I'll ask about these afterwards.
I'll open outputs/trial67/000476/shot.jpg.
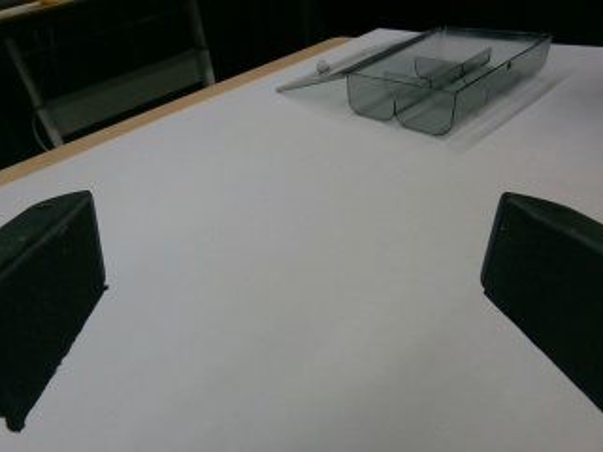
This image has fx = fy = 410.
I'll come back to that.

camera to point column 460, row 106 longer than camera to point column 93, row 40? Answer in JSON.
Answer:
{"result": false}
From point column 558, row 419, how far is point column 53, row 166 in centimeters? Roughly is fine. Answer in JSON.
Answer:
{"result_cm": 51}
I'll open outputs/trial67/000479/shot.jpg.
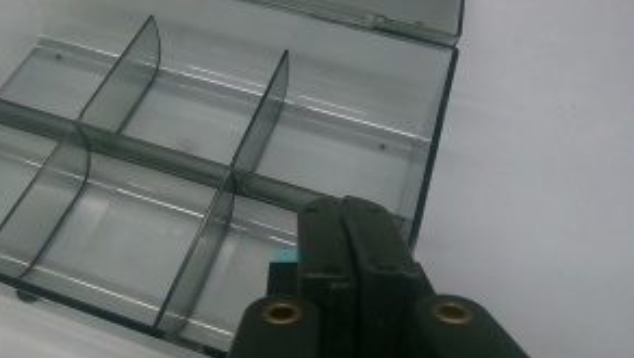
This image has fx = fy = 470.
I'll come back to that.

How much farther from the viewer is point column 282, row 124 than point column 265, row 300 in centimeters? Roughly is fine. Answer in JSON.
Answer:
{"result_cm": 13}
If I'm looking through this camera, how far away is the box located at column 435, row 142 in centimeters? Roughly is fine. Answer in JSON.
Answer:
{"result_cm": 15}
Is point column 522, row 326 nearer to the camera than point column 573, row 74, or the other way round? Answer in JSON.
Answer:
{"result": "point column 522, row 326"}
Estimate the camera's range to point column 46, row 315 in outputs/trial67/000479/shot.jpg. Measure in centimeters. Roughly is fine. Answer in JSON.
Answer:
{"result_cm": 15}
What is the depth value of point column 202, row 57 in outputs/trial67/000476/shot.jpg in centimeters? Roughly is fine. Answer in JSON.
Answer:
{"result_cm": 174}
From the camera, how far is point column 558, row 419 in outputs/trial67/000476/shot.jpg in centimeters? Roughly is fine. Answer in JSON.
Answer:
{"result_cm": 19}
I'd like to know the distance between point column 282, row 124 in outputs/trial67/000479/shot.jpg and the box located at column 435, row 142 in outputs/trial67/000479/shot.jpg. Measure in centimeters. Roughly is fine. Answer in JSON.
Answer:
{"result_cm": 7}
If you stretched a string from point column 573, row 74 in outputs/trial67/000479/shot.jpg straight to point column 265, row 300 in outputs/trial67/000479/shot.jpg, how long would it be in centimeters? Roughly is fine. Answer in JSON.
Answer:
{"result_cm": 21}
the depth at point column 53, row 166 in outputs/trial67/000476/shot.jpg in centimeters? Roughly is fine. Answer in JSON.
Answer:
{"result_cm": 46}
